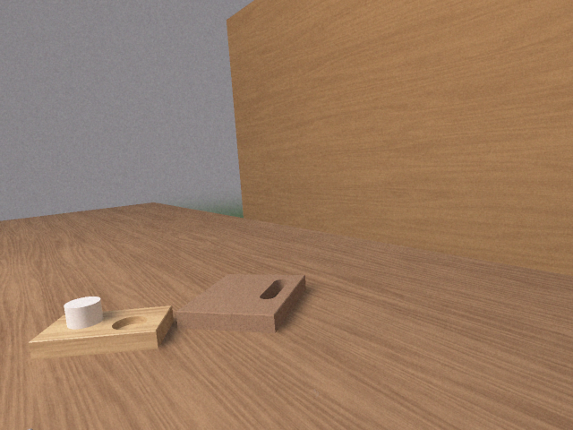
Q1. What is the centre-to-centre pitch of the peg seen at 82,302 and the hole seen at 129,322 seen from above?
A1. 3.1cm.

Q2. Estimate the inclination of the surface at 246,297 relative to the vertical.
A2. 90°.

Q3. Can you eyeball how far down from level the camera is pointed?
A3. 8°.

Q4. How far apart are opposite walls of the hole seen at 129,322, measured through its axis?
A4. 2.1cm.

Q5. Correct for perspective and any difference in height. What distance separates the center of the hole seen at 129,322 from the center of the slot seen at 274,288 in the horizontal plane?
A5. 10.0cm.

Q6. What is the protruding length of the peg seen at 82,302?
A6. 1.3cm.

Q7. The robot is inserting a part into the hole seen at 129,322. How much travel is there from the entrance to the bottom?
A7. 0.5cm.

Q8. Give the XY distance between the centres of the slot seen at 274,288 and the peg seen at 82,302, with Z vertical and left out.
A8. 12.6cm.

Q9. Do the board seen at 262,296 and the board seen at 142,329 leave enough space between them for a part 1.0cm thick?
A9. No.

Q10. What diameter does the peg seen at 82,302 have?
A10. 2.1cm.

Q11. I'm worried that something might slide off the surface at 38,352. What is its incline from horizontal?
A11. 90°.

